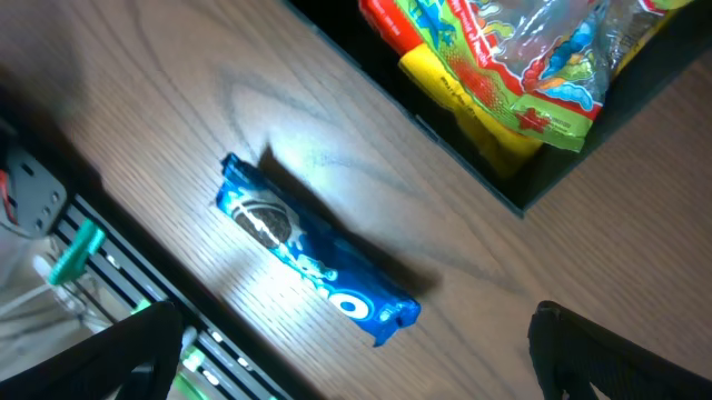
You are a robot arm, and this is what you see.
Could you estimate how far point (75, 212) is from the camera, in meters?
Roughly 0.34m from the viewpoint.
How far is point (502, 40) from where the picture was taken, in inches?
Looks like 7in.
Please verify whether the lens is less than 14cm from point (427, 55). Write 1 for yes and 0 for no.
0
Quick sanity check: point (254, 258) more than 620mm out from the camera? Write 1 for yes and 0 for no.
0
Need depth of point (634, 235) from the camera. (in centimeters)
Depth: 25cm.
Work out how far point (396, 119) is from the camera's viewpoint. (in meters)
Roughly 0.27m.
